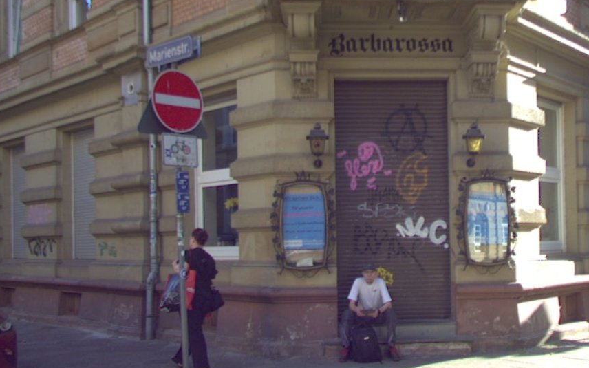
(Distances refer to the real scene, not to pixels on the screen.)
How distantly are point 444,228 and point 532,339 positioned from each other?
5.84 feet

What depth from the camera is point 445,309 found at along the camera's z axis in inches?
346

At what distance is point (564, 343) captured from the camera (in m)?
8.21

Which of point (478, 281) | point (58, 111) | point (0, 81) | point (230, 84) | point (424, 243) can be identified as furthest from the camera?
point (0, 81)

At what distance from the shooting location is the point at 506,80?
341 inches

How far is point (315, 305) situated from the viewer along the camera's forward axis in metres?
8.44

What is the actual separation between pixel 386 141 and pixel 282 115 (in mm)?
1387

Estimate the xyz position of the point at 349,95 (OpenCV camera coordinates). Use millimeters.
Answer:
(737, -1114, 8979)

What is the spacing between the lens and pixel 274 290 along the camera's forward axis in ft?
27.6

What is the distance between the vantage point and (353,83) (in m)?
9.04

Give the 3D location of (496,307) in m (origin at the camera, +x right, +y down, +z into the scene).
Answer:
(2.54, 1.51, 8.33)

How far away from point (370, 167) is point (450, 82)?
4.86ft

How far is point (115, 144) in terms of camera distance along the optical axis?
11353mm

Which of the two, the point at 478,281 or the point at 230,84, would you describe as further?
the point at 230,84

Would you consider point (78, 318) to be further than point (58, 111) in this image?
No

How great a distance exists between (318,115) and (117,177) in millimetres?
3800

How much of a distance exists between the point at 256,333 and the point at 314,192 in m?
1.86

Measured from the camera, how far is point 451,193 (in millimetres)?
8708

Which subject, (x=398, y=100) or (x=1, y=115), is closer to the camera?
(x=398, y=100)

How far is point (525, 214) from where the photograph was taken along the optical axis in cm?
864

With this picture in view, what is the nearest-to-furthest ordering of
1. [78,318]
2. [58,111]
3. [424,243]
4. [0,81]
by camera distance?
[424,243] < [78,318] < [58,111] < [0,81]

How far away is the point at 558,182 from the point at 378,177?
10.8 feet

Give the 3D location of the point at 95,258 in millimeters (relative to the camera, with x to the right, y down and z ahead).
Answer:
(-3270, 1215, 11841)
